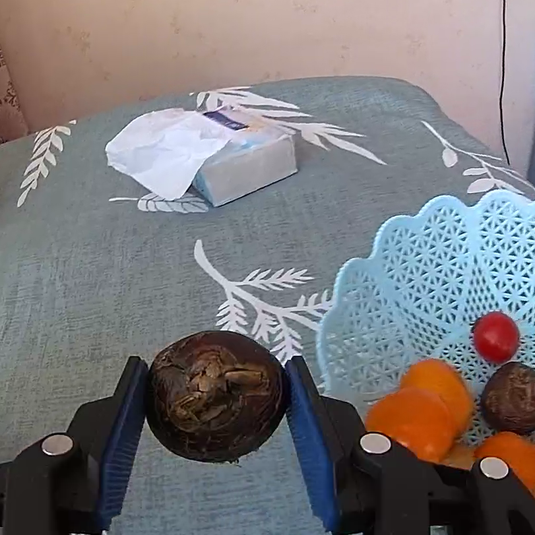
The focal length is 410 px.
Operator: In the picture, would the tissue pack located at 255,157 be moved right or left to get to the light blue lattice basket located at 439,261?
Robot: right
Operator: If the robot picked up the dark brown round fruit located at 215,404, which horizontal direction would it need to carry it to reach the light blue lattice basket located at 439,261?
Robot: right
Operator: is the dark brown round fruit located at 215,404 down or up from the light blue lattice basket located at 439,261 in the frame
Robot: down
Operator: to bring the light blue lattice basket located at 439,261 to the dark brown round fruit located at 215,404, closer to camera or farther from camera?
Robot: closer
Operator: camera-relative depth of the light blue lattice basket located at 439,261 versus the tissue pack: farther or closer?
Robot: closer
